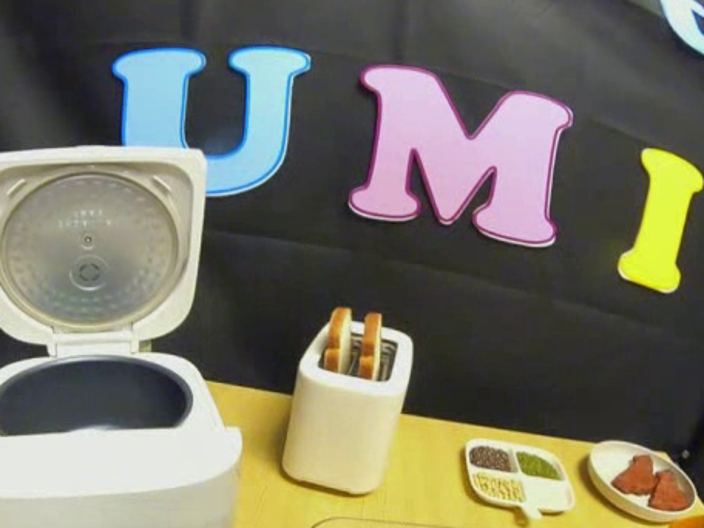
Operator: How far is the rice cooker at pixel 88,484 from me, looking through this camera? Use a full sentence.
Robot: Looking through the camera, the rice cooker at pixel 88,484 is about 231 millimeters away.
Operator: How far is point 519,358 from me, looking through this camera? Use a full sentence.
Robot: Looking through the camera, point 519,358 is about 788 millimeters away.
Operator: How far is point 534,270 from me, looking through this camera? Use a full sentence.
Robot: Looking through the camera, point 534,270 is about 774 millimeters away.
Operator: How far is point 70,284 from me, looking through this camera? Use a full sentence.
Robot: Looking through the camera, point 70,284 is about 453 millimeters away.
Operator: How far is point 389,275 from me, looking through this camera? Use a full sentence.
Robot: Looking through the camera, point 389,275 is about 783 millimeters away.
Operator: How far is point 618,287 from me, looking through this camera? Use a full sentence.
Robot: Looking through the camera, point 618,287 is about 764 millimeters away.
